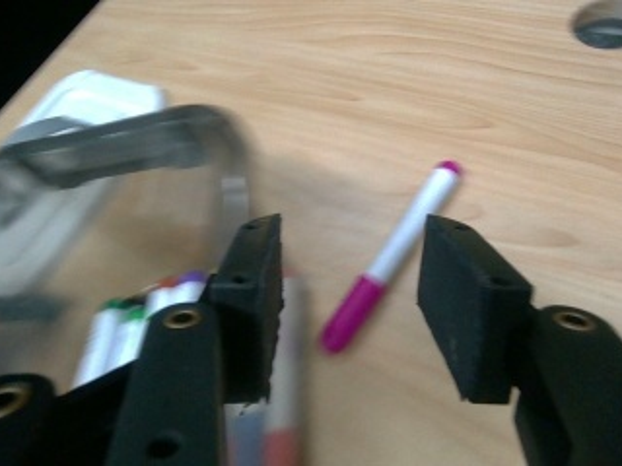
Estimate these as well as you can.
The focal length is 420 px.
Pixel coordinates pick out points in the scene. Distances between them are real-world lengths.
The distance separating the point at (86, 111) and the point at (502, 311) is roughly 0.456 metres.
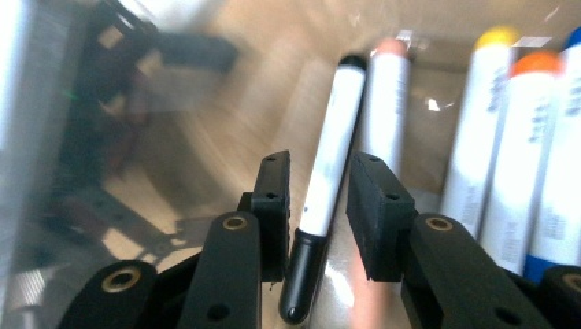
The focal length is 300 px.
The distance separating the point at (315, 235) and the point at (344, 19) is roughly 0.116 metres.
